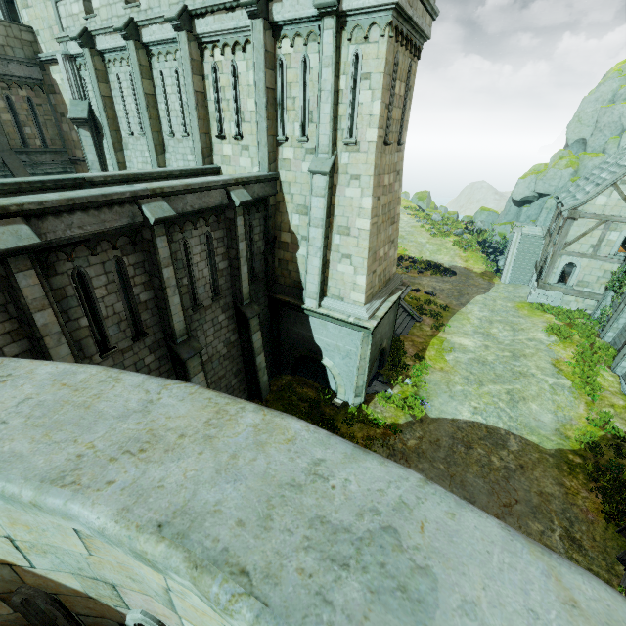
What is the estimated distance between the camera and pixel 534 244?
101ft

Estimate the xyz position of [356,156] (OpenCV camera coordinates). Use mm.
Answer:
(1529, -5513, 10992)

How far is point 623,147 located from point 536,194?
407 inches

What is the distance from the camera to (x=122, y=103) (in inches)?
617

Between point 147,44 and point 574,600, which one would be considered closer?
point 574,600

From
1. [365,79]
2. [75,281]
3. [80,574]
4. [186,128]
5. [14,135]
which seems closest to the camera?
[80,574]

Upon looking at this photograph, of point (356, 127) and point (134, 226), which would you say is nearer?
point (134, 226)

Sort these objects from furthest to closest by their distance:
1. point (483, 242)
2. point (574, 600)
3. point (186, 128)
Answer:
point (483, 242)
point (186, 128)
point (574, 600)

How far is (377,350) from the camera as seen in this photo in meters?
15.3

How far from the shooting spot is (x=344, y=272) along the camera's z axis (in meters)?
12.8

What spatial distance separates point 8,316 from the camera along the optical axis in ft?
22.1

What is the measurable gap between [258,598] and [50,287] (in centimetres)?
872

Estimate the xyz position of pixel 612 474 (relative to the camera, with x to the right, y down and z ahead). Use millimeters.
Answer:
(12145, 6558, 12680)

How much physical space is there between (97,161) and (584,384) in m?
29.7

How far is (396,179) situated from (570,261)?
63.2 feet

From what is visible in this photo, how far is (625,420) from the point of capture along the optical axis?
605 inches

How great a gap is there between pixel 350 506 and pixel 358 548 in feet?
0.52

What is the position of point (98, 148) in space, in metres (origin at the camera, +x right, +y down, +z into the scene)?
(-12.12, -9.31, 17.67)

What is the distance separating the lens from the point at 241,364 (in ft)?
46.6

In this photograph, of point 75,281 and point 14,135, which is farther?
point 14,135

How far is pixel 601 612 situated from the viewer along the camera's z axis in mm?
1062

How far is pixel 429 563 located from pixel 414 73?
1500 cm

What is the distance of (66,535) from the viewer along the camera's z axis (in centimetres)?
186
